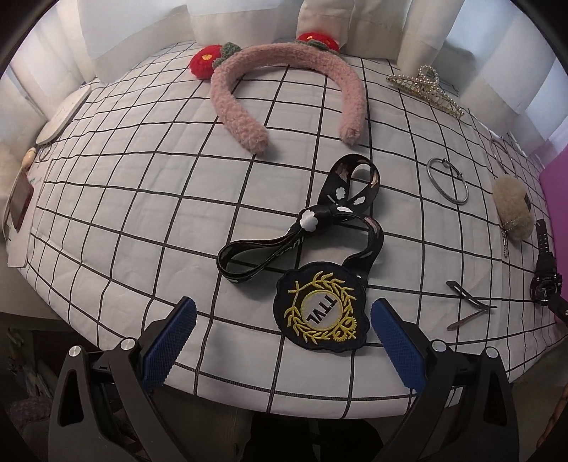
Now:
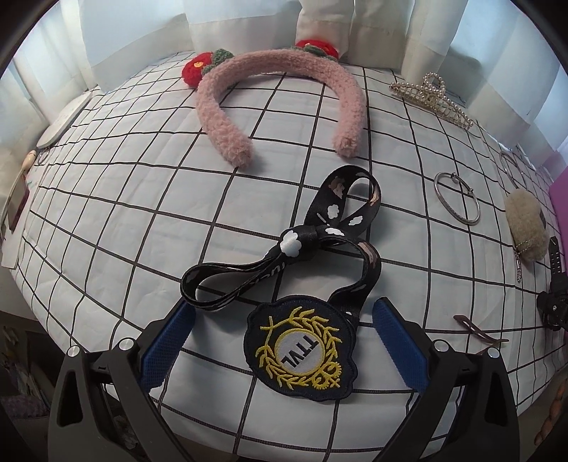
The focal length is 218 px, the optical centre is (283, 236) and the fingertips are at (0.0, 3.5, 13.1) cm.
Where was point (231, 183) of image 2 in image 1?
[251, 169]
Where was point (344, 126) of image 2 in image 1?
[348, 118]
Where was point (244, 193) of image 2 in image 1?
[263, 177]
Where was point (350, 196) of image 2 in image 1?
[353, 179]
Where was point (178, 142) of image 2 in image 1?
[195, 131]
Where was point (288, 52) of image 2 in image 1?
[292, 46]
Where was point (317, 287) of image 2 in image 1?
[332, 255]
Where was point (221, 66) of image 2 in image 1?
[231, 60]
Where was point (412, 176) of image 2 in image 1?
[407, 161]
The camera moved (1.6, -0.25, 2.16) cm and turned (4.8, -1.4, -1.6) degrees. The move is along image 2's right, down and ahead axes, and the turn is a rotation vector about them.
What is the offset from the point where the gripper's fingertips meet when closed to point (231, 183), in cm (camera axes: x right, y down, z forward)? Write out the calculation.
In image 1: (251, 169)
Lens distortion: small
With the camera's turn undone = (251, 169) rotated by (-4.8, 1.4, 1.6) degrees = (259, 188)
Disparity in x = 259 - 231 = 28 px
Pixels from centre = 259 - 283 = -24 px
Depth = (focal length * move right - pixels from centre * move ahead) / disparity = (218 * 1.6 - (-24) * 2.16) / 28 = (348.8 - (-51.84)) / 28 = 400.64 / 28 = 14.3 cm
Right of the camera: about -3.5 cm
Down from the camera: about -3.6 cm
From the fingertips = (right, down, depth) - fingertips = (-3.5, -3.6, 14.3) - (0.0, 3.5, 13.1) = (-3.5, -7.1, 1.2) cm
Between the fingers? no
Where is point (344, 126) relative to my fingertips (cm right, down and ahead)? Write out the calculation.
In image 1: (348, 118)
Lens distortion: too large to triangulate
Depth by eye: about 14.0 cm
Right of the camera: about 4.4 cm
Down from the camera: about -8.0 cm
From the fingertips = (right, down, depth) - fingertips = (4.4, -8.0, 14.0) - (0.0, 3.5, 13.1) = (4.4, -11.5, 0.9) cm
Between the fingers? no
